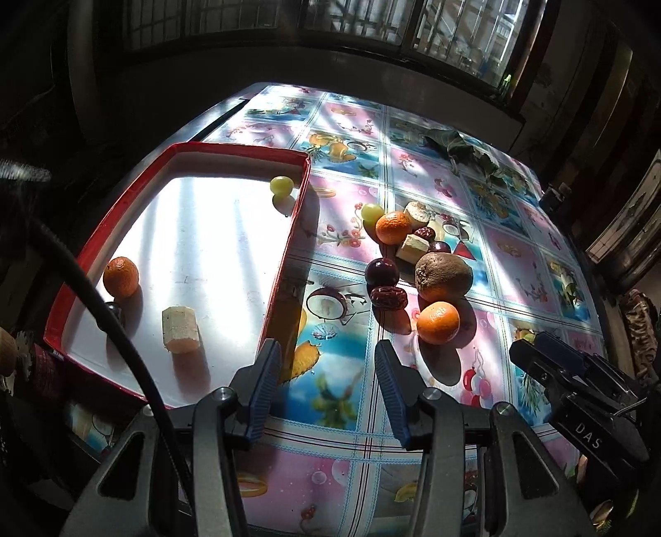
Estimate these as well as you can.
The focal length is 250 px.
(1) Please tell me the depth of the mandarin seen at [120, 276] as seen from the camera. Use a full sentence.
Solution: The distance between the lens and the mandarin seen at [120, 276] is 0.157 metres.
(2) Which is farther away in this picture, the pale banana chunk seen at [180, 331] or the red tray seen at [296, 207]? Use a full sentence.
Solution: Of the pale banana chunk seen at [180, 331] and the red tray seen at [296, 207], the more distant from the viewpoint is the red tray.
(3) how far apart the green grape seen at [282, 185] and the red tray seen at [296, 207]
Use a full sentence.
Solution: The straight-line distance between the green grape seen at [282, 185] and the red tray seen at [296, 207] is 0.053 metres.
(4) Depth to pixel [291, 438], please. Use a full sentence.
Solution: The distance between the lens and pixel [291, 438] is 0.148 metres.
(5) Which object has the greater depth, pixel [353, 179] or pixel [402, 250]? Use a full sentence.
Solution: In terms of distance to the camera, between pixel [353, 179] and pixel [402, 250] the larger belongs to pixel [353, 179].
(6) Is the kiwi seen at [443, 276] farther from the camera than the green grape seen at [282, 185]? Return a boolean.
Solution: False
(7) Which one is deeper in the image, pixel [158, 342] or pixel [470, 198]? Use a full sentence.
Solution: Seen from the camera, of pixel [470, 198] and pixel [158, 342] the further one is pixel [470, 198].
